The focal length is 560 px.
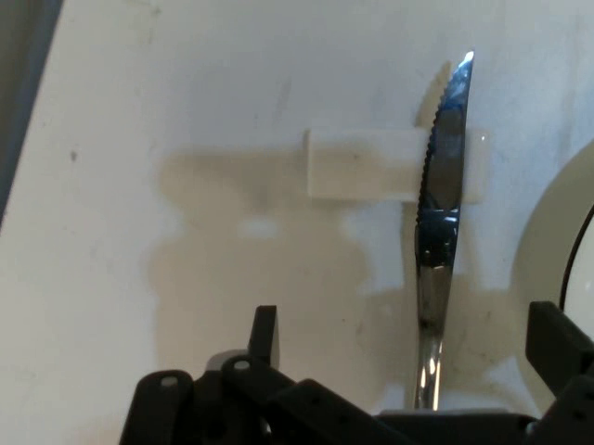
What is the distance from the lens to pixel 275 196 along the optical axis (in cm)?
25.5

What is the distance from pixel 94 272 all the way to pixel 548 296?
8.15 inches

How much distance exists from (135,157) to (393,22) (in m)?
0.130

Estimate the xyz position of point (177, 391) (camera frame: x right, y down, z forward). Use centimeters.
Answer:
(-2.5, 3.6, 11.8)

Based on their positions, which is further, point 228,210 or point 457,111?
point 228,210

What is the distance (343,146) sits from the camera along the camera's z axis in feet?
0.784

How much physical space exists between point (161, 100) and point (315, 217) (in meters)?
0.088

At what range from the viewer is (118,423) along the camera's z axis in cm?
27.7

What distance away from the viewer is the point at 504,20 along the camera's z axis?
9.20 inches

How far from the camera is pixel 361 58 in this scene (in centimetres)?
24.3

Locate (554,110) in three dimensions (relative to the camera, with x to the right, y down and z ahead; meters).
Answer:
(0.106, -0.046, 0.234)

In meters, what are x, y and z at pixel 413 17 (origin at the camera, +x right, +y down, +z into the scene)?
(0.049, -0.087, 0.238)

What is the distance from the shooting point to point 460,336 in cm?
25.0

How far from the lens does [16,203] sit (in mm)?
272

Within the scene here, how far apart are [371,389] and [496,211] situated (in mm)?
98

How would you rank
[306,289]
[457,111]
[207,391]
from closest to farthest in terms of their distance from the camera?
[207,391]
[457,111]
[306,289]

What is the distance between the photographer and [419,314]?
244 millimetres

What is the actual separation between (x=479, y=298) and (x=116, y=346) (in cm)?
17.1

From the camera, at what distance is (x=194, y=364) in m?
0.268

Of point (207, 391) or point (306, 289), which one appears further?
point (306, 289)

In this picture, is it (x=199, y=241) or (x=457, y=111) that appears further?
(x=199, y=241)

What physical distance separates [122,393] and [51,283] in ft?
0.209

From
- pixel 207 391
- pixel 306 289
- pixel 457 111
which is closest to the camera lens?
pixel 207 391
